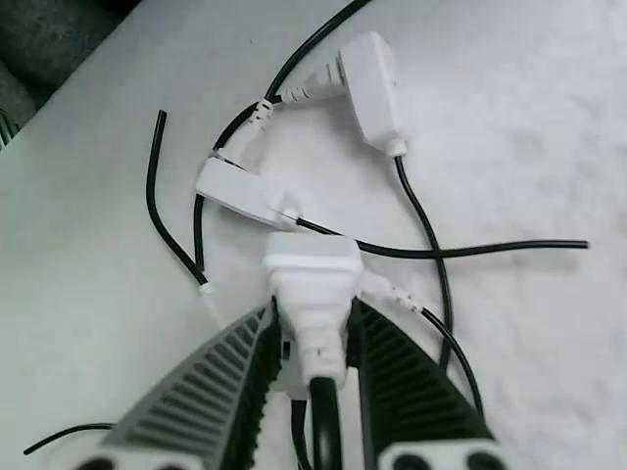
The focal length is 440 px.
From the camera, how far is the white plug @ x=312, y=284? That's 12.9 cm.
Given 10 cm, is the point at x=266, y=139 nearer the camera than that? No.
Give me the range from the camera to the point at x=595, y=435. About 17.9 cm.
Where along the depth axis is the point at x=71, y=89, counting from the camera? About 33.4 cm from the camera.
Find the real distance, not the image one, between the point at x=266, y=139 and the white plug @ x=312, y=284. Roughly 15.0 cm.
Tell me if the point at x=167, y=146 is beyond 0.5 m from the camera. No.
